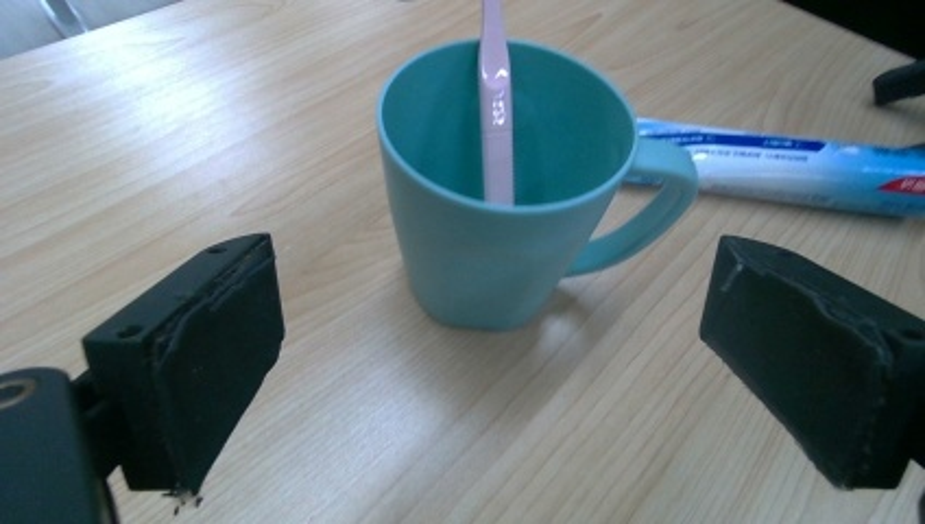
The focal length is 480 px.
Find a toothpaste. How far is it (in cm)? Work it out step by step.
Location: (808, 171)
Edges: (777, 198), (784, 135)
Size in the image = √((784 - 777)² + (198 - 135)²) = 63 px
Actual size ≈ 3.6 cm
Distance from the camera = focal length × actual size / size in the image = 480 × 3.6 / 63 = 27.4 cm
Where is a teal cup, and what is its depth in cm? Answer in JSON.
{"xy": [489, 254], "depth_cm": 15.6}
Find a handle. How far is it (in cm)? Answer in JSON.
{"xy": [664, 162], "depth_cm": 16.5}
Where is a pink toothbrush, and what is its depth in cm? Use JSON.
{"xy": [496, 105], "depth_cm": 17.9}
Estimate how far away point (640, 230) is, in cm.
19.6
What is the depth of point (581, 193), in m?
0.20
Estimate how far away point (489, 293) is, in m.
0.18
